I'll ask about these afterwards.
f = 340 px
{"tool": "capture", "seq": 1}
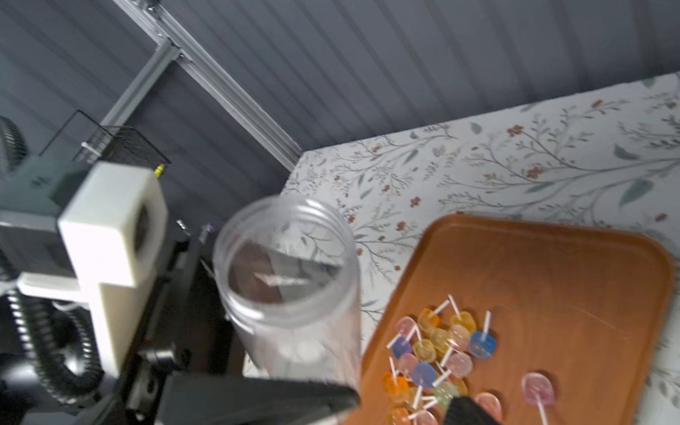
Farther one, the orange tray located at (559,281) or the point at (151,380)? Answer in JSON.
{"answer": "orange tray located at (559,281)"}
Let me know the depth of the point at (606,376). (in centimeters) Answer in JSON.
{"answer_cm": 28.2}
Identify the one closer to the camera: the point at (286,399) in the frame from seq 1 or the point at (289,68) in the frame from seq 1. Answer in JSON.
{"answer": "point at (286,399) in the frame from seq 1"}
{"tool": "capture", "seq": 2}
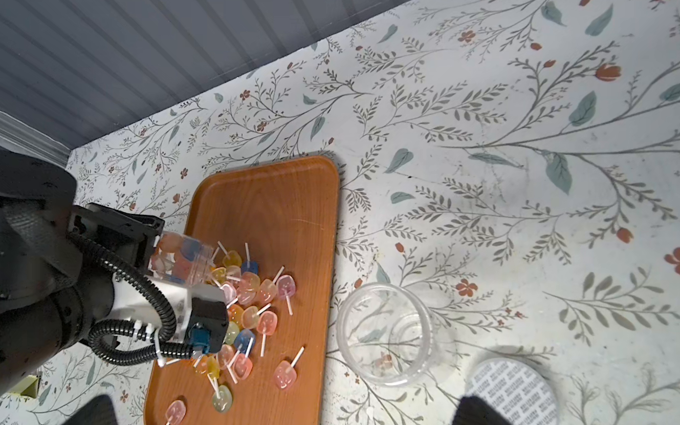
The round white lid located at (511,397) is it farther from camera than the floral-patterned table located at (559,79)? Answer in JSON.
{"answer": false}
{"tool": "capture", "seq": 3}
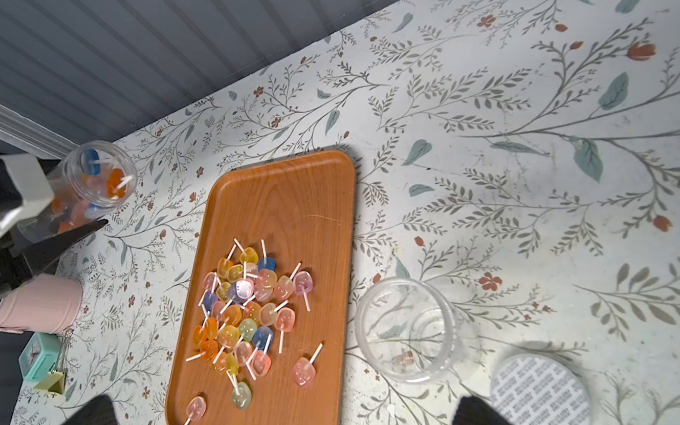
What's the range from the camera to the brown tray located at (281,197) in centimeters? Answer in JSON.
{"answer_cm": 41.0}
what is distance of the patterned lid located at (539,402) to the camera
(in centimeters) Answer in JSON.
{"answer_cm": 24.2}
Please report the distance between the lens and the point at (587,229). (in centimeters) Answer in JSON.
{"answer_cm": 27.3}
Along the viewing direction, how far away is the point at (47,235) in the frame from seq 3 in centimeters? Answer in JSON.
{"answer_cm": 23.9}
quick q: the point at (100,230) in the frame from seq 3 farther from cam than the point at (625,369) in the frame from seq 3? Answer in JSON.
{"answer": true}
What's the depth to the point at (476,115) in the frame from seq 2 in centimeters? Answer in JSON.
{"answer_cm": 34.6}
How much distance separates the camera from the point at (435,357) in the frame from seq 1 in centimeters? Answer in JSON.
{"answer_cm": 36.2}
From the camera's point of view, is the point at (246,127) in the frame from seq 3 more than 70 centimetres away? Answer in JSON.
{"answer": false}
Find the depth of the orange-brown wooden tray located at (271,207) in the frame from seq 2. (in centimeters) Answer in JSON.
{"answer_cm": 40.1}
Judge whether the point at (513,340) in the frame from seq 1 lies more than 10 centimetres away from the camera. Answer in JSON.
{"answer": true}
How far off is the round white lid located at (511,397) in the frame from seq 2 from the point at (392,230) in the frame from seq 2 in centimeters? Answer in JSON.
{"answer_cm": 14.8}
